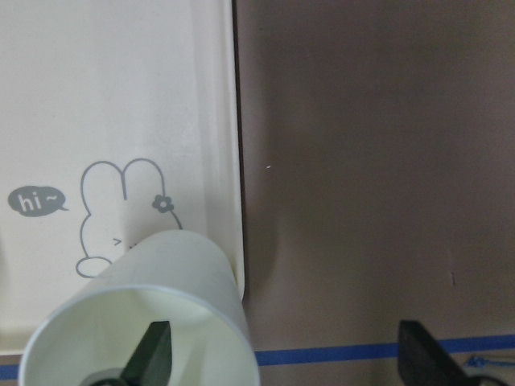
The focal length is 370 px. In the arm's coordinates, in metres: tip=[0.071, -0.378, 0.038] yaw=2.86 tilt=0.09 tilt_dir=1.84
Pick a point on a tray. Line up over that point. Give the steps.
Tray: pixel (118, 153)
Going straight down, the gripper lands at: (277, 280)
Offset right in the image: about -0.080 m
Offset up in the image: about 0.074 m
Image right, in the arm's axes = (cos(yaw), sin(yaw)) = (cos(2.86), sin(2.86)) = (-0.961, 0.278)
Image up, in the arm's axes = (-sin(yaw), cos(yaw)) = (-0.278, -0.961)
Move = offset right * image right + offset up * image up = -0.080 * (-0.961, 0.278) + 0.074 * (-0.278, -0.961) = (0.056, -0.093) m
Target = tip + move = (0.071, -0.378) + (0.056, -0.093) = (0.127, -0.471) m
Length of the move = sqrt(0.056^2 + (-0.093)^2) = 0.109 m
Already lined up (within 0.02 m)? 0.109 >= 0.02, so no
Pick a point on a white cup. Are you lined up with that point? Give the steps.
White cup: pixel (175, 277)
Going straight down, the gripper lands at: (277, 280)
Offset right in the image: about -0.042 m
Offset up in the image: about 0.036 m
Image right, in the arm's axes = (cos(yaw), sin(yaw)) = (cos(2.86), sin(2.86)) = (-0.961, 0.278)
Image up, in the arm's axes = (-sin(yaw), cos(yaw)) = (-0.278, -0.961)
Move = offset right * image right + offset up * image up = -0.042 * (-0.961, 0.278) + 0.036 * (-0.278, -0.961) = (0.030, -0.046) m
Target = tip + move = (0.071, -0.378) + (0.030, -0.046) = (0.101, -0.424) m
Length of the move = sqrt(0.030^2 + (-0.046)^2) = 0.055 m
Lined up (within 0.02 m)? 0.055 >= 0.02, so no
